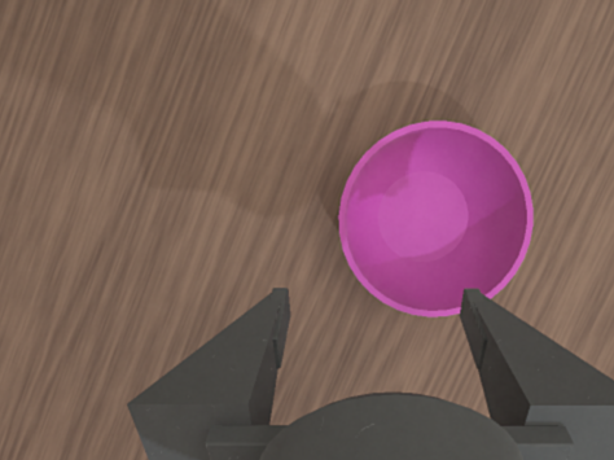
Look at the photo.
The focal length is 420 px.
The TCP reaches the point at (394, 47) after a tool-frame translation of 14mm right, 83mm up and 116mm forward.
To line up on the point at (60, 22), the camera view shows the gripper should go up.
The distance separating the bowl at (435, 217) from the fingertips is 84mm.
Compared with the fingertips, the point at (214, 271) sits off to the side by 87mm left.
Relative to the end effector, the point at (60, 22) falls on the left.
